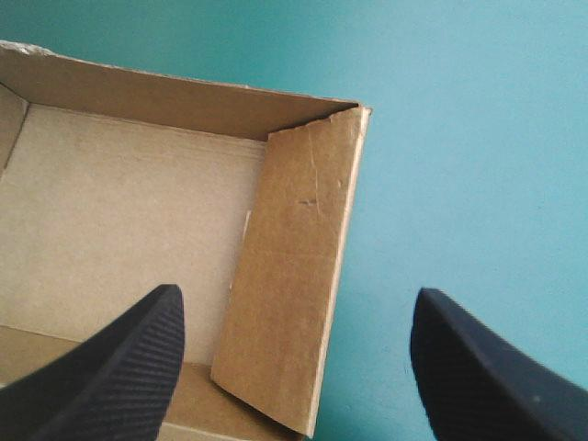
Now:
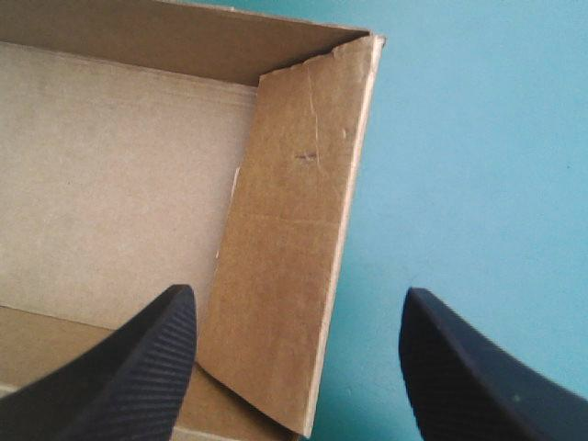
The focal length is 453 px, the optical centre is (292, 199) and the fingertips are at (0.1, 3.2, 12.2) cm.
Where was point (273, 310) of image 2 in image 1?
[280, 332]
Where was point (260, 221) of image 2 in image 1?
[268, 256]
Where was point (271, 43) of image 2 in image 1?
[278, 110]
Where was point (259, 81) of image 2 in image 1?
[268, 138]
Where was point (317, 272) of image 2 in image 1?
[317, 298]
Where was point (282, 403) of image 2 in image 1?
[288, 410]
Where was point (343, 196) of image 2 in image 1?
[338, 235]
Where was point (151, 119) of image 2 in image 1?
[172, 170]
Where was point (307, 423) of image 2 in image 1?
[309, 424]
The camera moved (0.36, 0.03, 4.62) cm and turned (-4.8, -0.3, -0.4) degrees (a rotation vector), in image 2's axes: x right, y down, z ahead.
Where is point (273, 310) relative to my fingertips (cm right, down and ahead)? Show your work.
Match in image 1: (280, 332)
Lens distortion: small, but there's too little parallax to triangulate reliably
Depth ≈ 22.3 cm
Right of the camera = (x − centre x) × depth ÷ focal length = (273 − 292) × 22.3 ÷ 453 = -0.9 cm
Down from the camera = (y − centre y) × depth ÷ focal length = (310 − 199) × 22.3 ÷ 453 = 5.5 cm
Offset = (right, down, depth) − fingertips = (-0.9, 5.5, 22.3) − (0.1, 3.2, 12.2) = (-1.0, 2.3, 10.1) cm
Would the fingertips close on that exact spot? no
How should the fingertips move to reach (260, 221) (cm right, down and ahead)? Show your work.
Match in image 1: (268, 256)
Lens distortion: small
Without the rotation = (268, 256) rotated by (4.8, 0.3, 0.4) degrees = (270, 218)
Parallax in x = 270 − 260 = 10 px
Pixels from centre = 270 − 292 = -22 px
Depth = (focal length × move right − pixels from centre × move ahead) ÷ parallax = (453 × 0.36 − (-22) × 4.62) ÷ 10 = (163.08 − (-101.64)) ÷ 10 = 264.72 ÷ 10 = 26.5 cm
Right of the camera = (x − centre x) × depth ÷ focal length = (260 − 292) × 26.5 ÷ 453 = -1.9 cm
Down from the camera = (y − centre y) × depth ÷ focal length = (221 − 199) × 26.5 ÷ 453 = 1.3 cm
Offset = (right, down, depth) − fingertips = (-1.9, 1.3, 26.5) − (0.1, 3.2, 12.2) = (-2.0, -1.9, 14.3) cm
Would the fingertips close on that exact spot? no
